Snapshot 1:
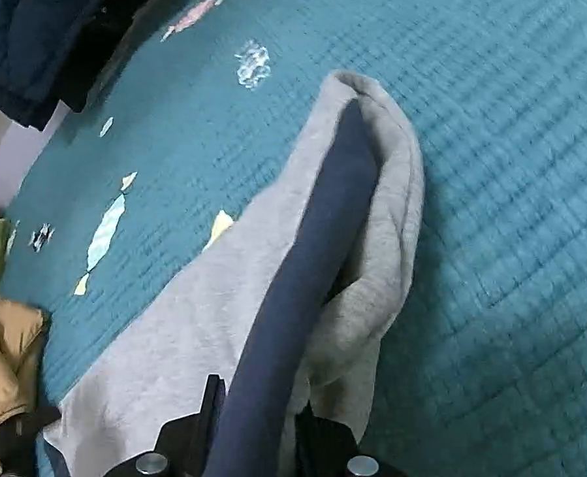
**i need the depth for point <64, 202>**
26.0 in

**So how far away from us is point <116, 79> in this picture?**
29.6 in

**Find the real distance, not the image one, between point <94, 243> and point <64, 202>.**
9.5 in

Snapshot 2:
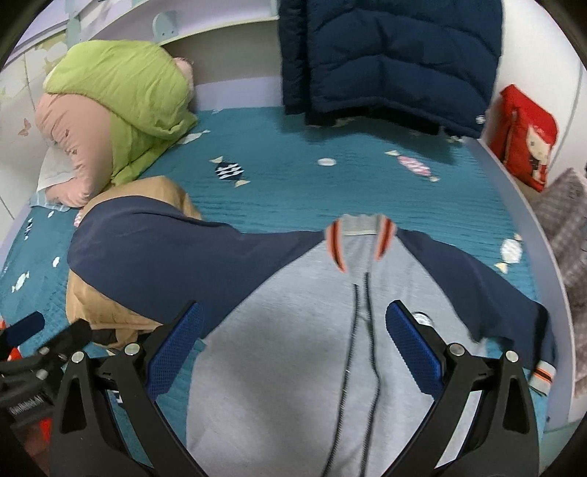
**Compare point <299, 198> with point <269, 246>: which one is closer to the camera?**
point <269, 246>

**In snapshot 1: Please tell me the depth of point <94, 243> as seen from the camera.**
19.4 in

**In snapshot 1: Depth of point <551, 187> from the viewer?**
7.1 in

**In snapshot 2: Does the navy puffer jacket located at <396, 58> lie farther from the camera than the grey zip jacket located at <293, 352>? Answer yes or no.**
yes

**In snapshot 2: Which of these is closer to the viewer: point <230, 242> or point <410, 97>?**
point <230, 242>

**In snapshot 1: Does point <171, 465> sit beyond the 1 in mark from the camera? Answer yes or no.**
yes

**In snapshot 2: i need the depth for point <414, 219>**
17.2 in

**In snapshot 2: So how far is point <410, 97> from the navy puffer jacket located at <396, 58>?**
4.3 in

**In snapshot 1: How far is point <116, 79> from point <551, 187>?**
32.4 in

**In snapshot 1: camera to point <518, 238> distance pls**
7.2 in

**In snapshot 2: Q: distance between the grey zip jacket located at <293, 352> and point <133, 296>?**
9.2 in

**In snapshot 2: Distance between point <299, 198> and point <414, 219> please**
10.0 in

